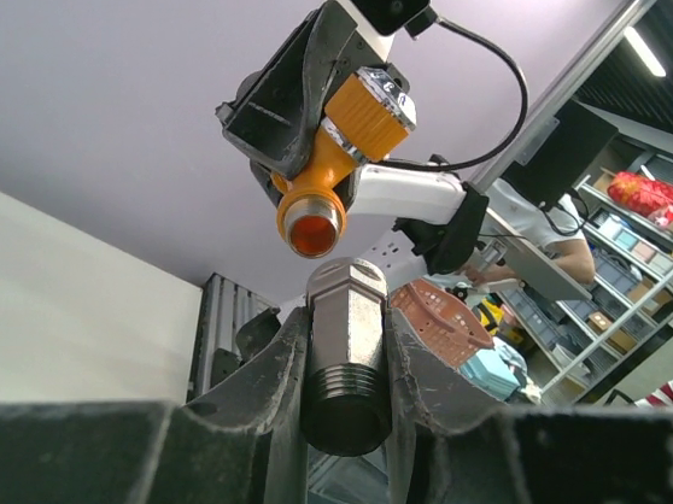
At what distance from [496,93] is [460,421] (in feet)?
2.757

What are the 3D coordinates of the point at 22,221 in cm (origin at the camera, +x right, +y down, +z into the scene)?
(-44.8, -4.4, 68.2)

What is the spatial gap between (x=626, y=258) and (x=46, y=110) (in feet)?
12.827

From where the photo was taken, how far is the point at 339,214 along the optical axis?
185 millimetres

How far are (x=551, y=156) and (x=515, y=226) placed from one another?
0.163m

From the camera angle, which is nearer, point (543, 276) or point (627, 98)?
point (543, 276)

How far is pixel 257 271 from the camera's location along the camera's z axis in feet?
2.979

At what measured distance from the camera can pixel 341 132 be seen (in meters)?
0.211

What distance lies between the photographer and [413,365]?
0.312 ft

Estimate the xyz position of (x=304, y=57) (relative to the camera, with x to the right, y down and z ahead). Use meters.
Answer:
(-0.017, -0.105, 0.254)

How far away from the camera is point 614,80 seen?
3990 millimetres

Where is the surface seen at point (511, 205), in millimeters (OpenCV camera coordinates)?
(377, -100, 994)

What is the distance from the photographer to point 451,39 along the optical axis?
74.7 cm

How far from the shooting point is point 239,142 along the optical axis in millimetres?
261

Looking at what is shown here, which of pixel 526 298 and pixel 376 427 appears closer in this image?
pixel 376 427

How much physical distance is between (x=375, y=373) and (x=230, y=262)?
0.806 metres

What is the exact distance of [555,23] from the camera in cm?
75.4

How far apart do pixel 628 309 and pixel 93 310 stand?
3567mm

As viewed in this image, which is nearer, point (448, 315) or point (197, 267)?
point (197, 267)

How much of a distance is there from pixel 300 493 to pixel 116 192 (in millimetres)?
785

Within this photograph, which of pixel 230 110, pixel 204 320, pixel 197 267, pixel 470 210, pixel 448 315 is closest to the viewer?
pixel 230 110

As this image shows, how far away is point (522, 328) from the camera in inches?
156.06

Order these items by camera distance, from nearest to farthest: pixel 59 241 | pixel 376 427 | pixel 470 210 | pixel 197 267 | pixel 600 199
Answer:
pixel 376 427 < pixel 470 210 < pixel 59 241 < pixel 197 267 < pixel 600 199
